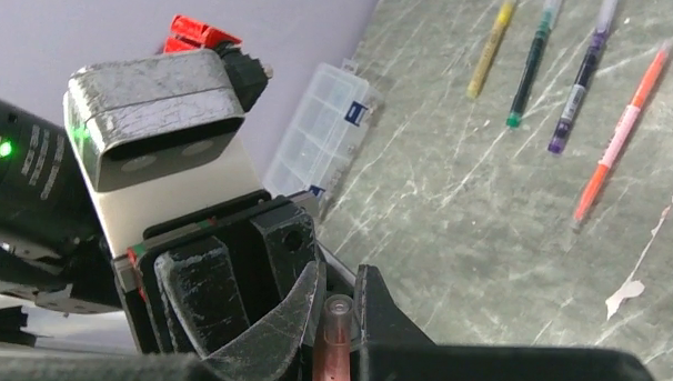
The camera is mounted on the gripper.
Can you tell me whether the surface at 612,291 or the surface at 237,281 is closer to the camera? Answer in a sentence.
Looking at the surface at 612,291 and the surface at 237,281, the camera sits closer to the surface at 237,281.
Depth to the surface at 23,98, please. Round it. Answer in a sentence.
The surface at 23,98 appears at a camera distance of 0.58m.
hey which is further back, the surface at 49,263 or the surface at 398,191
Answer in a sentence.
Of the surface at 49,263 and the surface at 398,191, the one farther from the camera is the surface at 398,191.
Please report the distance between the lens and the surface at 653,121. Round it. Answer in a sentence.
The distance between the camera and the surface at 653,121 comes out to 0.34m.
